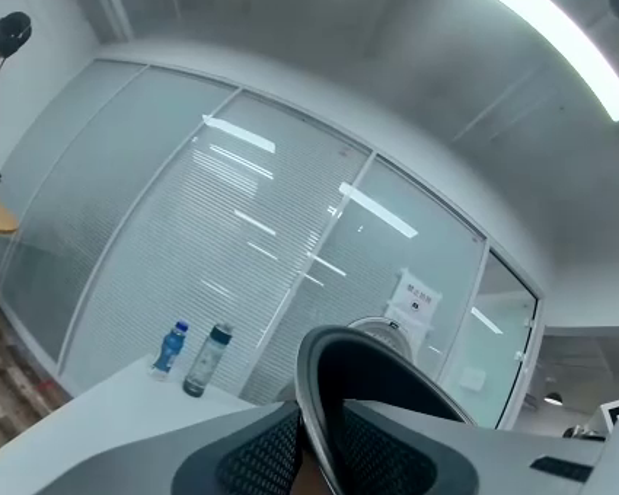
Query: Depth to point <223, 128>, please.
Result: Approx. 142 cm
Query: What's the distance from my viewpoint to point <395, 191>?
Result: Approx. 146 cm
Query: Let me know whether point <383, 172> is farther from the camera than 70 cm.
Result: Yes
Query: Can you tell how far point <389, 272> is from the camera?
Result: Approx. 127 cm
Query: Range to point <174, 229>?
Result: Approx. 117 cm
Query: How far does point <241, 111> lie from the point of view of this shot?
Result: Approx. 149 cm
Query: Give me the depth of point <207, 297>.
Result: Approx. 108 cm
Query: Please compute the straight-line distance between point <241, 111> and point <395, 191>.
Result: Approx. 122 cm
